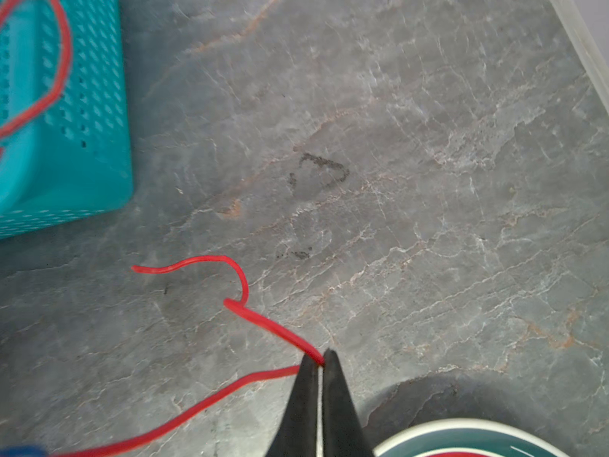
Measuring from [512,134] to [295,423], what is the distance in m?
0.242

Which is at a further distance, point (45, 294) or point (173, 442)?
point (45, 294)

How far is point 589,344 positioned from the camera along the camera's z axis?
167mm

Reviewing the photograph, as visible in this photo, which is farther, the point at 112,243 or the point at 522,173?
the point at 112,243

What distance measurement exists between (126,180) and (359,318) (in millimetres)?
205

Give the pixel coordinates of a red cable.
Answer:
[272,328]

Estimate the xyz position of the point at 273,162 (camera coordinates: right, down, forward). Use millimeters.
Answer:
(-24, -51, 213)

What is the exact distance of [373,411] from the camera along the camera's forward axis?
0.582ft

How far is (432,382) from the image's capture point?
0.175 meters

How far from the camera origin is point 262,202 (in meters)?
0.209

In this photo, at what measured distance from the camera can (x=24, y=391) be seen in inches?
8.23

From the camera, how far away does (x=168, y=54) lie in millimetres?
240

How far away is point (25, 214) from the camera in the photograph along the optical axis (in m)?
0.162

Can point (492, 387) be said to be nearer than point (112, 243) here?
Yes

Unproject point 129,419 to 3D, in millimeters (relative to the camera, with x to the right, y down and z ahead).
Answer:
(-126, 129, 197)

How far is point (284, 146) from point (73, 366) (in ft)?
0.742

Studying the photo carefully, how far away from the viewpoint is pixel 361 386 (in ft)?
0.593

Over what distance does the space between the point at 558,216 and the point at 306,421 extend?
22.9cm
